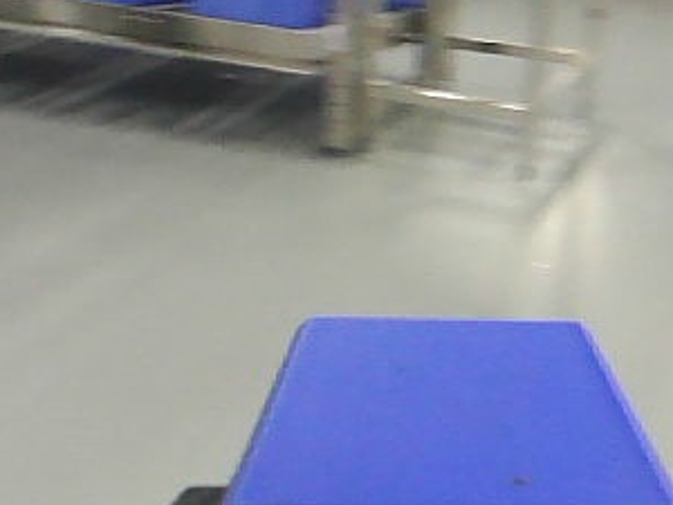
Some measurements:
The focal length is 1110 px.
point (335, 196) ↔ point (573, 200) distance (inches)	23.4
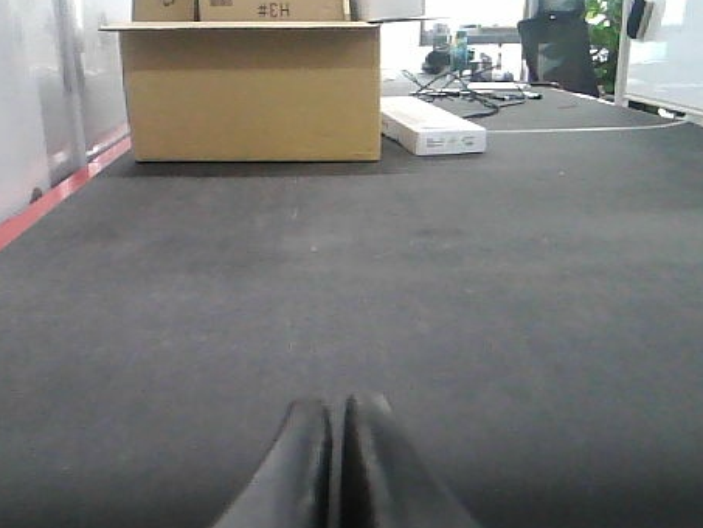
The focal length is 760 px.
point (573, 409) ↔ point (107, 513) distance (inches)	12.4
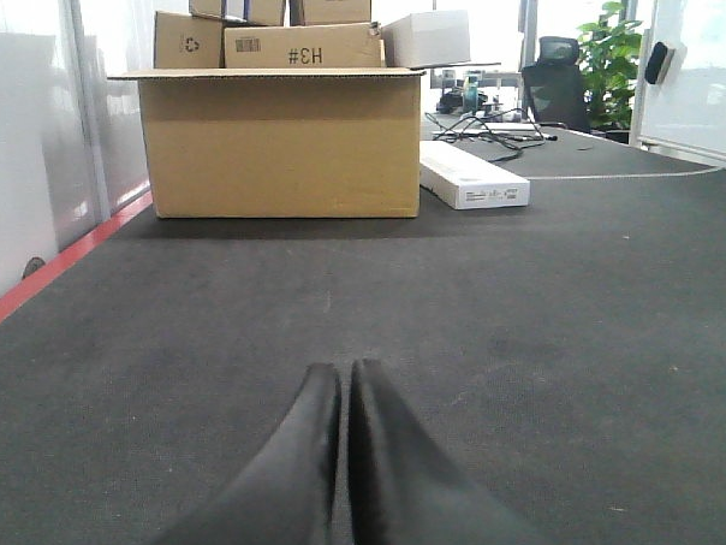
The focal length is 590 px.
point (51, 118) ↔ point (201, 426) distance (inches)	26.7
